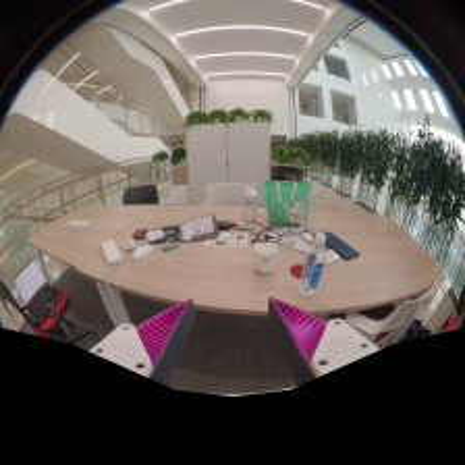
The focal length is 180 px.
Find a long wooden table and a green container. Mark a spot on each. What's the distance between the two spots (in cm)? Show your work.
Long wooden table: at (198, 275), depth ≈ 64.4 cm
Green container: at (287, 200), depth ≈ 99.2 cm
Offset across the image ≈ 55.1 cm
Depth offset = 99.2 − 64.4 = 34.8 cm
Straight-line distance = √(offset across the image² + depth offset²) = √(55.1² + 34.8²) = 65.2 cm
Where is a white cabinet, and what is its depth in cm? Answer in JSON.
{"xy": [229, 150], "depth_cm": 309.5}
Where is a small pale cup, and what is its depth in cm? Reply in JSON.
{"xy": [264, 258], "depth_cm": 60.9}
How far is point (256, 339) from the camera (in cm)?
135.1
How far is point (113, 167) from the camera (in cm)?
363.5
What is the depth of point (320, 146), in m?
4.081
